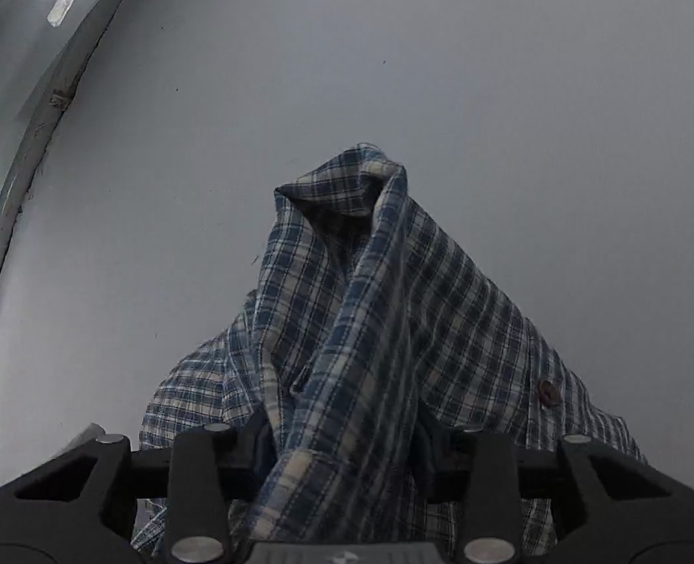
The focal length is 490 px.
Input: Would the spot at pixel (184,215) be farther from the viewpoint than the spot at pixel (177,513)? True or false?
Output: True.
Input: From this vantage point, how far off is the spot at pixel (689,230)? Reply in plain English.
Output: 30.0 cm, roughly.
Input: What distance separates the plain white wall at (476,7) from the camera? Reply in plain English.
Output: I'd say 31.3 cm.
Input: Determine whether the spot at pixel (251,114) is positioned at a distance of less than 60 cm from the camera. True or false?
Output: True.
